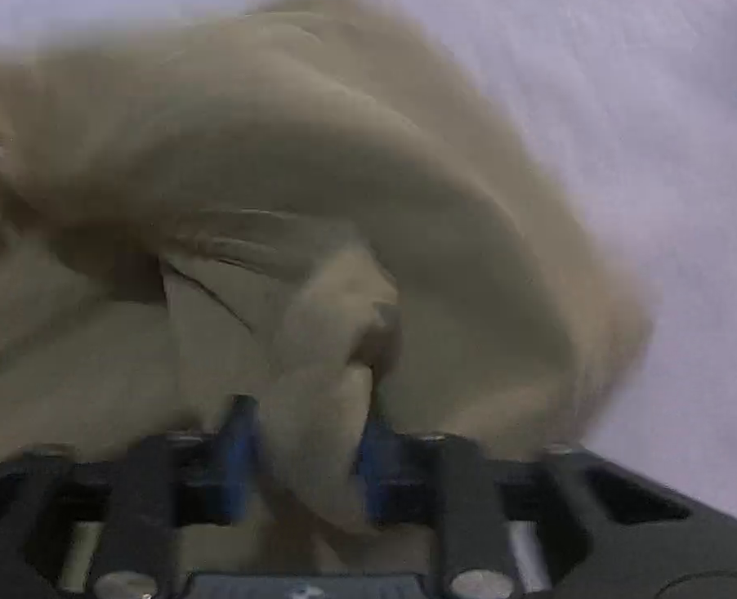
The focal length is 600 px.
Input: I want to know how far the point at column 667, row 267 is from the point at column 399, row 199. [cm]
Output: 19.0 cm
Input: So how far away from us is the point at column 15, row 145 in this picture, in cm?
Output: 18.1 cm
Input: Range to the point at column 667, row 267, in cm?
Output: 28.7 cm
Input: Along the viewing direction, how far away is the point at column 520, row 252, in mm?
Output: 166 mm
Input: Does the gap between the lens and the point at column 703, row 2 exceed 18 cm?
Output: yes
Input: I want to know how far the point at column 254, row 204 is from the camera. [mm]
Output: 175 mm
